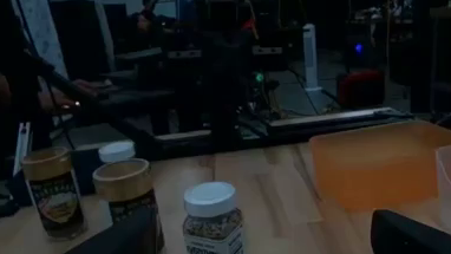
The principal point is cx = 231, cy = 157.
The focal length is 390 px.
Operator: xyz of the round white lid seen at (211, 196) relative to the camera, in cm, axes x right, y down, z forward.
Robot: (-2.0, 3.2, 32.5)
Operator: in camera coordinates (x right, y down, z forward), what is the position of the white-lidded jar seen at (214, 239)? use cm.
Robot: (-1.8, 6.7, 32.1)
